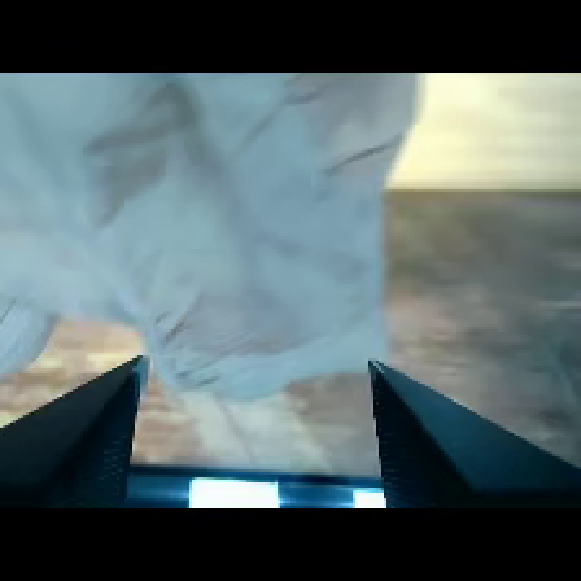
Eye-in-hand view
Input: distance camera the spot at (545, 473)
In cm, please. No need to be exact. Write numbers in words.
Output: Eleven centimetres.
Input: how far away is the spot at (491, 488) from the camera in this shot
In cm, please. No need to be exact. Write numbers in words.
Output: Ten centimetres.
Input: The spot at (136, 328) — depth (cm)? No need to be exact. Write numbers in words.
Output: Twenty-eight centimetres.
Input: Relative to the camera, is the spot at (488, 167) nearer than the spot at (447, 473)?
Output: Nope.
